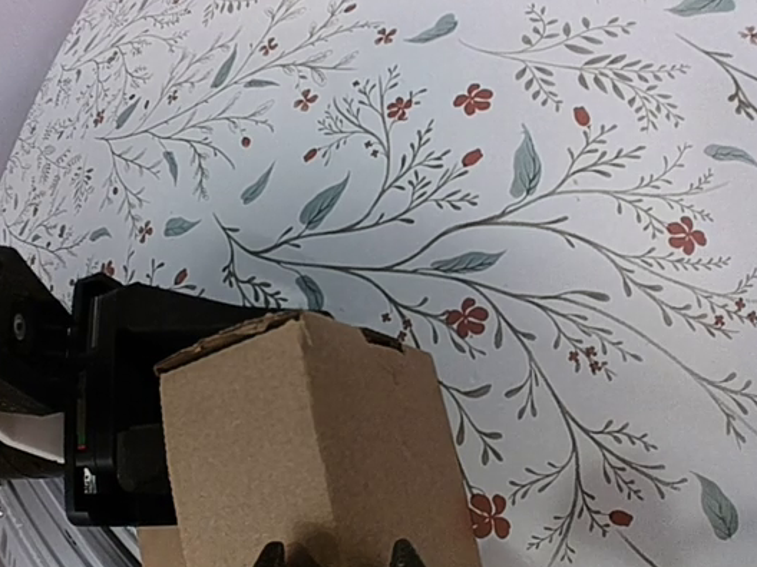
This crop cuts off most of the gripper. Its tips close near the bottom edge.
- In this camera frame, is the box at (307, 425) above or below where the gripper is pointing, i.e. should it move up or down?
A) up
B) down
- A
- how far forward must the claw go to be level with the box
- 17mm
